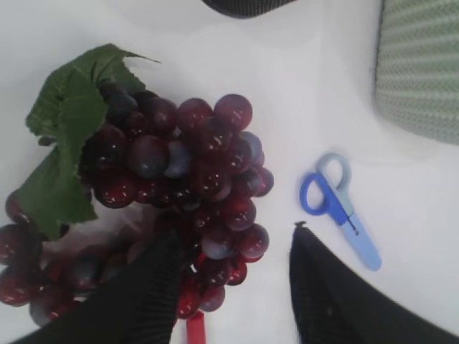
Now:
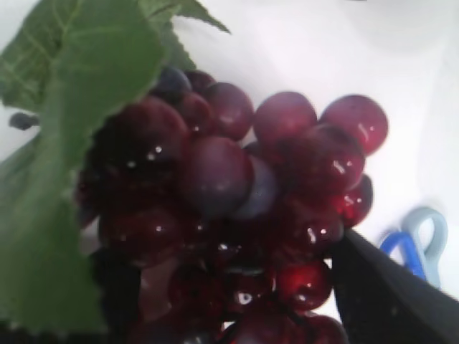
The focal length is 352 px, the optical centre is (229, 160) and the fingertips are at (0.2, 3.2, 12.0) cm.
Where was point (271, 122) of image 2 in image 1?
[183, 118]
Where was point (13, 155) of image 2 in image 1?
[45, 159]
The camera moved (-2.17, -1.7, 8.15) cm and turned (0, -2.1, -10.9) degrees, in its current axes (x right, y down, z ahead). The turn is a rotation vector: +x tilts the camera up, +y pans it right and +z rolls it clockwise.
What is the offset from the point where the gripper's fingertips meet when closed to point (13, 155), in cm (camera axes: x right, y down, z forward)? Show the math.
Match in image 1: (45, 159)
Lens distortion: small
Without the rotation = (45, 159) rotated by (0, 2.1, 10.9) degrees = (64, 126)
Disparity in x = 64 − 13 = 51 px
Pixels from centre = 64 − 229 = -165 px
Depth = (focal length × move right − pixels from centre × move ahead) / disparity = (352 × (-2.17) − (-165) × 8.15) / 51 = (-763.84 − (-1344.75)) / 51 = 580.91 / 51 = 11.4 cm
Right of the camera = (x − centre x) × depth / focal length = (13 − 229) × 11.4 / 352 = -7.0 cm
Down from the camera = (y − centre y) × depth / focal length = (155 − 160) × 11.4 / 352 = -0.2 cm
From the fingertips = (right, down, depth) − fingertips = (-7.0, -0.2, 11.4) − (0.2, 3.2, 12.0) = (-7.2, -3.4, -0.6) cm
If I closed now, would that point be between the fingertips? no
